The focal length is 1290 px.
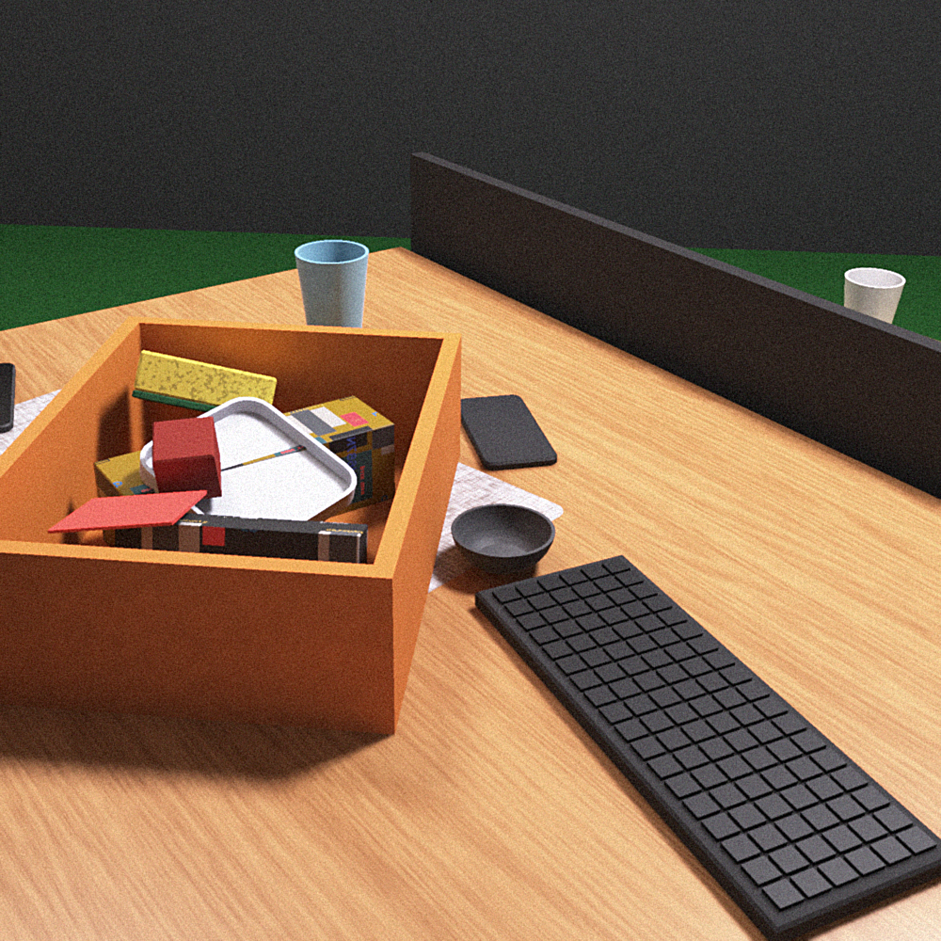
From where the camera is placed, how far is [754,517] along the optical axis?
109.3cm

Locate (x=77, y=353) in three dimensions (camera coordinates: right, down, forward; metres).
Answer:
(-0.423, -0.126, 1.384)

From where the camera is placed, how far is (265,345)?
113.9cm

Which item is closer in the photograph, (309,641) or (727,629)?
(309,641)

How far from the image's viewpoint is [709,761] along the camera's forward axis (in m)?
0.795

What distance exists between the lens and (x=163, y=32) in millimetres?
4393

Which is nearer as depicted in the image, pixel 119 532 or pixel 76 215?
pixel 119 532

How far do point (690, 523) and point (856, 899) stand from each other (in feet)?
1.398

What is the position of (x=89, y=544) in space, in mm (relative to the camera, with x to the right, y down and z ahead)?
(-305, 59, 1031)

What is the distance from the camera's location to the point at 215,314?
4.892 ft

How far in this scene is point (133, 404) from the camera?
3.735 ft

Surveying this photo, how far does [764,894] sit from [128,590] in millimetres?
417

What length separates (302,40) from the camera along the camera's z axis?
4.377m

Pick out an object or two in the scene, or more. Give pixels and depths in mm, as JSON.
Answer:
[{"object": "tile", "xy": [129, 512], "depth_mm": 879}, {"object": "cup", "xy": [332, 282], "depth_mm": 1335}]

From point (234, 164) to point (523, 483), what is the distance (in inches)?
146.86

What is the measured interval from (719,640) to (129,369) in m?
0.557

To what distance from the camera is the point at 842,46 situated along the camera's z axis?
4276 millimetres

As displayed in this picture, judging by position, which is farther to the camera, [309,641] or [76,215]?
[76,215]
